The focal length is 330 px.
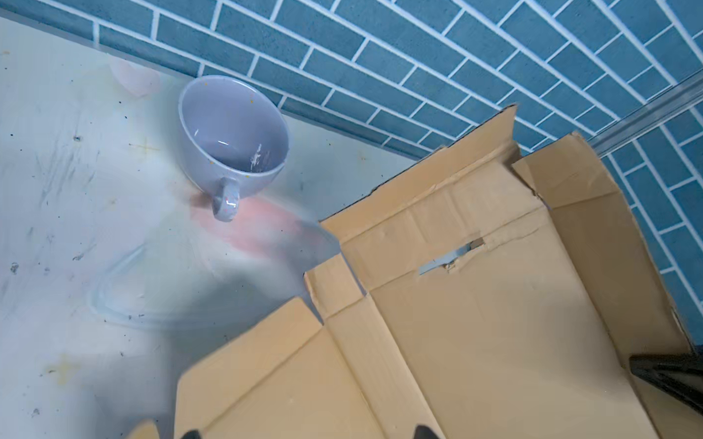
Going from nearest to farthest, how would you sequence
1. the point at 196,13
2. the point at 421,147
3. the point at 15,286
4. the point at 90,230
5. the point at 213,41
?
the point at 15,286 < the point at 90,230 < the point at 196,13 < the point at 213,41 < the point at 421,147

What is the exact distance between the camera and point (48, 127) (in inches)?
11.44

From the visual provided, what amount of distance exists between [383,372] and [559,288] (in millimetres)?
162

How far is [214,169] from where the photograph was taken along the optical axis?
11.72 inches

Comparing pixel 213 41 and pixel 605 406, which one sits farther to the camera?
pixel 213 41

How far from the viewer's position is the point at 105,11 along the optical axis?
0.37 metres

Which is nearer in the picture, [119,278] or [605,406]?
[119,278]

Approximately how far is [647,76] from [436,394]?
669 millimetres

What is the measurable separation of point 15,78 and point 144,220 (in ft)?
0.59

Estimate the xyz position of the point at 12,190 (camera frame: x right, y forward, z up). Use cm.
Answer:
(-29.1, 24.9, 2.5)

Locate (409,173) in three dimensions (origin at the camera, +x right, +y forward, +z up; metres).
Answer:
(0.043, 0.270, 0.031)

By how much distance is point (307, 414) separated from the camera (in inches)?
10.94

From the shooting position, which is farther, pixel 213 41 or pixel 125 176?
pixel 213 41

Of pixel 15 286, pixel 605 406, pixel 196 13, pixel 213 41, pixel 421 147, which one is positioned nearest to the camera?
pixel 15 286

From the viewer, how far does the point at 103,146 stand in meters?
0.32

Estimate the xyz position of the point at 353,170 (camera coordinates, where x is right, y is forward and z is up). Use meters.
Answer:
(-0.002, 0.540, 0.068)

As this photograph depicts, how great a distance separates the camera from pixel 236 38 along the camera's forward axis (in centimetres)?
43.4

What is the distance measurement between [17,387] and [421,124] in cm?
63.4

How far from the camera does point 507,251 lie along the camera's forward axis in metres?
0.29

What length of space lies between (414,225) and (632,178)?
68.0cm

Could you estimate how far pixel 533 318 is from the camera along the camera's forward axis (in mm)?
295

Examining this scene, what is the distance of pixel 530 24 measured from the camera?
1.724ft

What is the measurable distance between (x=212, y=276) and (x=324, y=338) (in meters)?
0.13
